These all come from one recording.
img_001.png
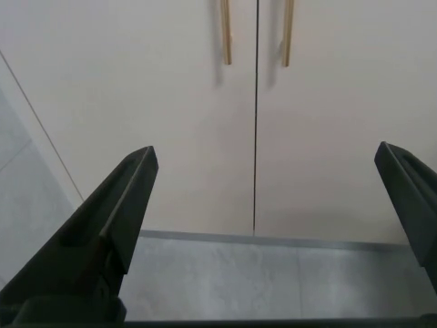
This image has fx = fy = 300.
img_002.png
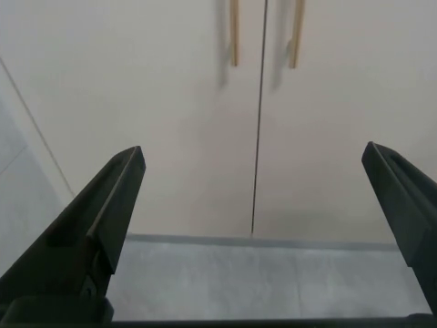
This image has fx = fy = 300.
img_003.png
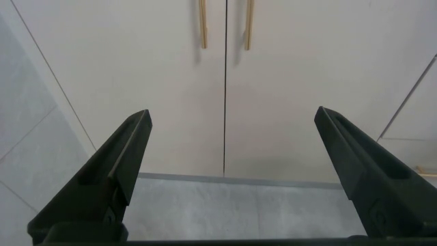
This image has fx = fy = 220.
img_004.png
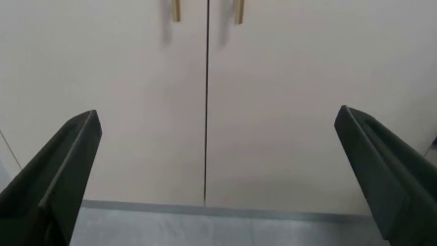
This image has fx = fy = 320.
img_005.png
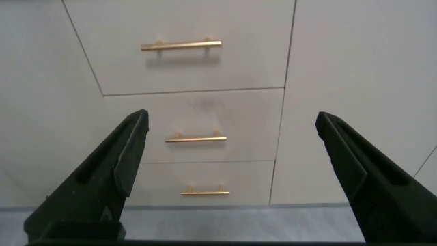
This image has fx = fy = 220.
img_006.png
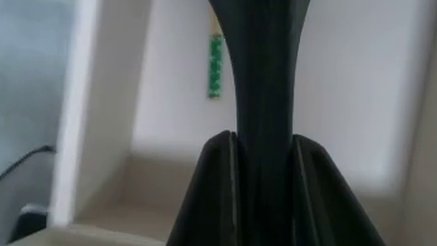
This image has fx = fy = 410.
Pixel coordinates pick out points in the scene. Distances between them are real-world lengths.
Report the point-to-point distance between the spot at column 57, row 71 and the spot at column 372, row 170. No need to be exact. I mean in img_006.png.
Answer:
70 centimetres
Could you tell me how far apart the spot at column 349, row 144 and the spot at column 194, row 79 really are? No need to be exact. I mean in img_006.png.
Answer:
20 centimetres
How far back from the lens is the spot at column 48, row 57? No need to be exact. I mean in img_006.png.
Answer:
90 centimetres
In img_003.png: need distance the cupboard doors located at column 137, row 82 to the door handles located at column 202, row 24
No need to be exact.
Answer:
20 centimetres
